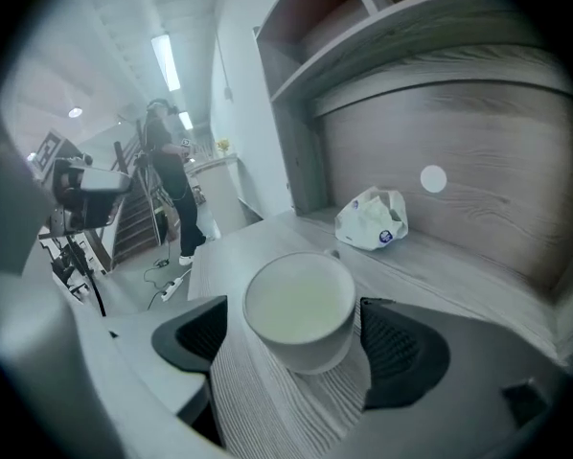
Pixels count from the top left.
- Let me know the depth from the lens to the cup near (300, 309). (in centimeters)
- Approximately 8.5 cm.
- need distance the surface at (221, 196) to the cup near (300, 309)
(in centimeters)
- Approximately 139.9 cm.
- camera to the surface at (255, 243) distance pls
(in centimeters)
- Approximately 37.3 cm.
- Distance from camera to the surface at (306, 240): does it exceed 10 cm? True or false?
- True.
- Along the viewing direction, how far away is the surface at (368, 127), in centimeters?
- Approximately 25.8 cm.
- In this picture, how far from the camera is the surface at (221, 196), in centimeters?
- Approximately 128.7 cm.
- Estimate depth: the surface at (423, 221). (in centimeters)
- Approximately 23.6 cm.
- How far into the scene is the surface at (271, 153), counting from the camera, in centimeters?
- Approximately 79.7 cm.
